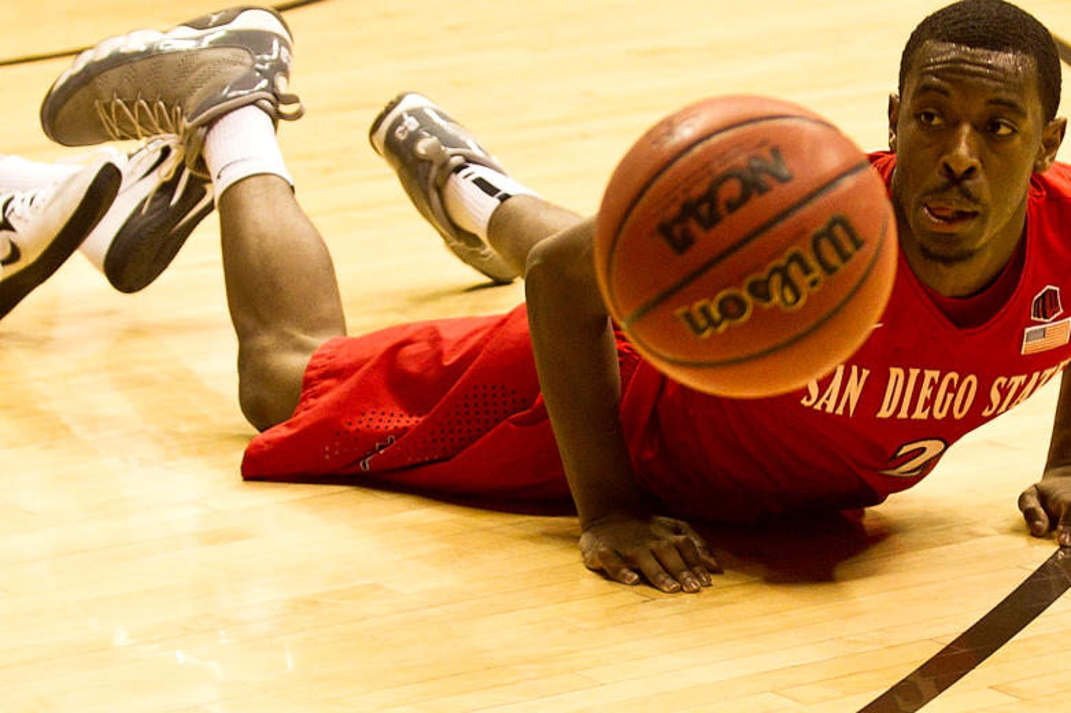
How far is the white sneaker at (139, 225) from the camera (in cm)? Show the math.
Edge pixels: (180, 146), (91, 262)
Real span across the line of sight ≈ 24.8 cm
Apparent span = √((180 - 91)² + (262 - 146)²) = 146 px
Focal length ≈ 4030 px
Distance = focal length × real span / apparent span = 4030 × 24.8 / 146 = 684.5 cm
